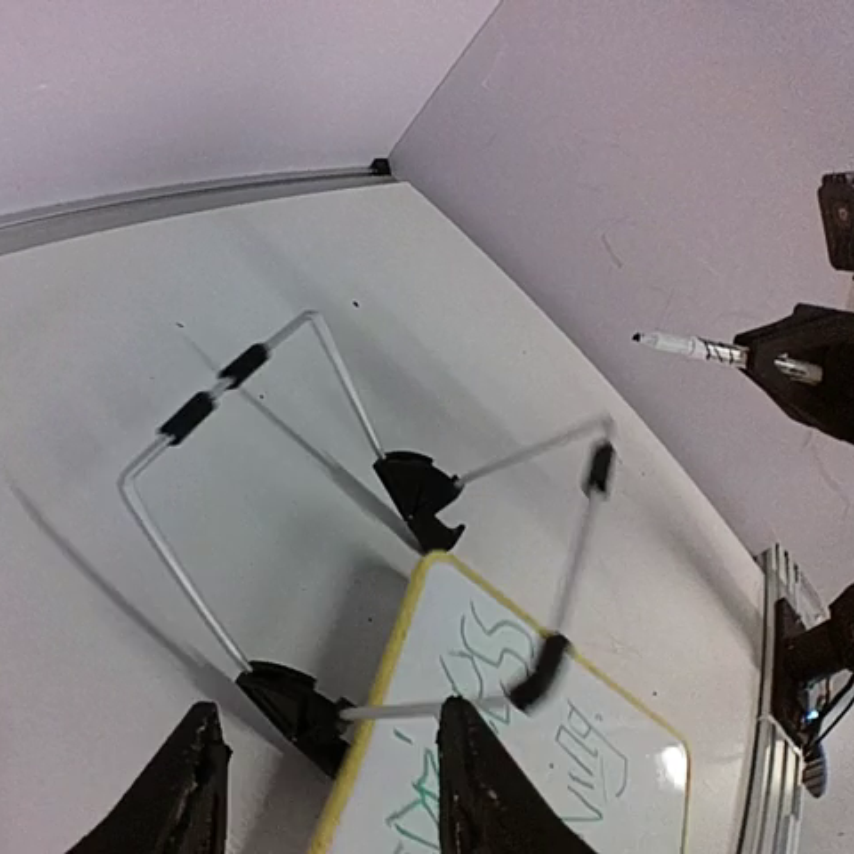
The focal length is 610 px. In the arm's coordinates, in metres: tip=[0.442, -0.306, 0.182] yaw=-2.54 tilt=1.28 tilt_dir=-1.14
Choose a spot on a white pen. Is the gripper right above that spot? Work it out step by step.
White pen: at (684, 346)
Where the gripper would land: (133, 809)
Gap right in the image ≈ 0.164 m
Gap up in the image ≈ 0.170 m
Image right, in the arm's axes = (cos(yaw), sin(yaw)) = (cos(-2.54), sin(-2.54)) = (-0.824, -0.566)
Image up, in the arm's axes = (-sin(yaw), cos(yaw)) = (0.566, -0.824)
Move = gap right × image right + gap up × image up = 0.164 × (-0.824, -0.566) + 0.170 × (0.566, -0.824) = (-0.039, -0.233) m
Goal = tip + move = (0.442, -0.306) + (-0.039, -0.233) = (0.403, -0.539) m
Length of the move = √((-0.039)² + (-0.233)²) = 0.236 m
Lined up (within 0.02 m)? 0.236 ≥ 0.02, so no
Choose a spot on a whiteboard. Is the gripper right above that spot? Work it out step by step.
Whiteboard: at (609, 765)
Where the gripper would land: (133, 809)
Gap right in the image ≈ 0.270 m
Gap up in the image ≈ 0.034 m
Image right, in the arm's axes = (cos(yaw), sin(yaw)) = (cos(-2.54), sin(-2.54)) = (-0.824, -0.566)
Image up, in the arm's axes = (-sin(yaw), cos(yaw)) = (0.566, -0.824)
Move = gap right × image right + gap up × image up = 0.270 × (-0.824, -0.566) + 0.034 × (0.566, -0.824) = (-0.203, -0.181) m
Goal = tip + move = (0.442, -0.306) + (-0.203, -0.181) = (0.239, -0.487) m
Length of the move = √((-0.203)² + (-0.181)²) = 0.272 m
Lined up (within 0.02 m)? 0.272 ≥ 0.02, so no
